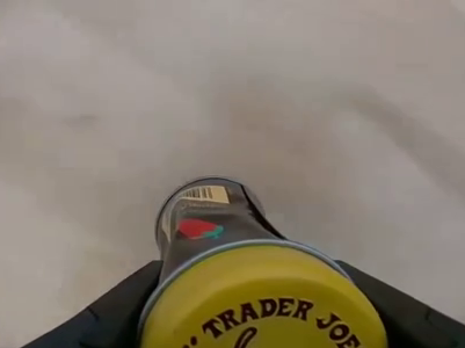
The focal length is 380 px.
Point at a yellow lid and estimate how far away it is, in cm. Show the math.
Location: (264, 342)
Endpoints: (143, 331), (384, 331)
Span in the image = 384 − 143 = 241 px
Actual span ≈ 4.5 cm
Distance from the camera = focal length × actual span / span in the image = 380 × 4.5 / 241 = 7.1 cm
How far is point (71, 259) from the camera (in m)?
0.216
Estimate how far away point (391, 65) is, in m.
0.177
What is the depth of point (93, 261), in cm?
21.6
